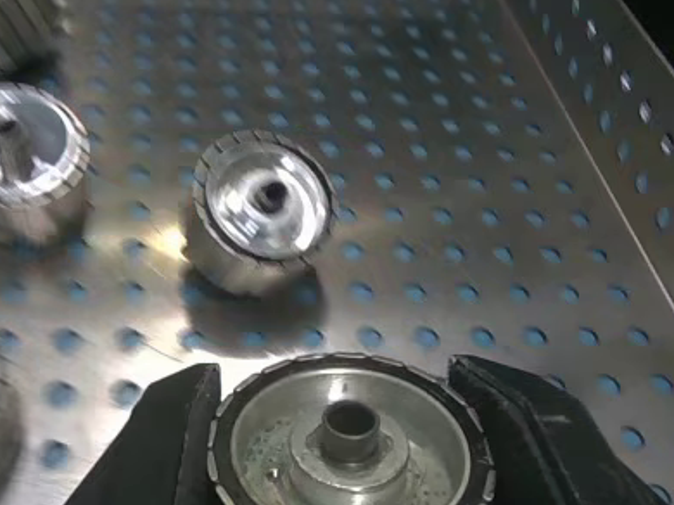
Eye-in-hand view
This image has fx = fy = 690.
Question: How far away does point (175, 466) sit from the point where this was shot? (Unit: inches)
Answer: The camera is 2.8 inches from point (175, 466).

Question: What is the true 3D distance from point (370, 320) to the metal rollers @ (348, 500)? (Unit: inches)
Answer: Straight line: 3.9 inches.

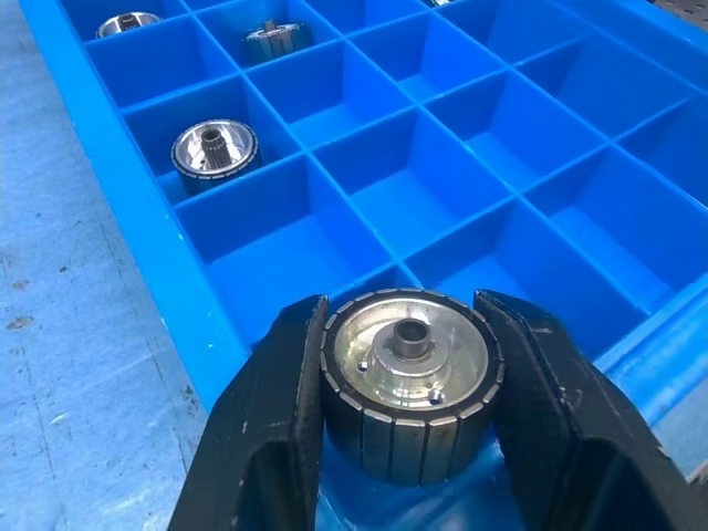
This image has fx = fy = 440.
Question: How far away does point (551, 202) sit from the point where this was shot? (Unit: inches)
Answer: The camera is 6.8 inches from point (551, 202).

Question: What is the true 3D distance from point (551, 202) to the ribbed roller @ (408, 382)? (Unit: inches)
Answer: Straight line: 5.1 inches.

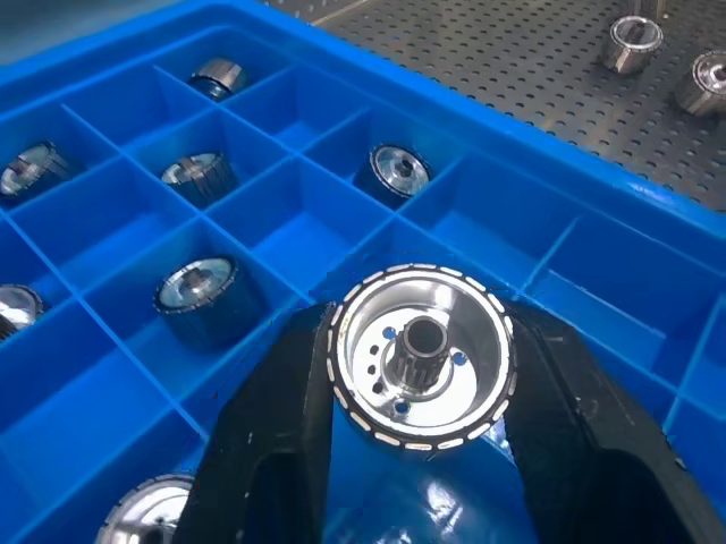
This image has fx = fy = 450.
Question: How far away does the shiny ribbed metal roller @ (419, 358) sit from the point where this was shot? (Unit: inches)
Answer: The camera is 3.2 inches from the shiny ribbed metal roller @ (419, 358).

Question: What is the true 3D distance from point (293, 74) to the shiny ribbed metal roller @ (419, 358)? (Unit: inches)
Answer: Straight line: 8.2 inches.

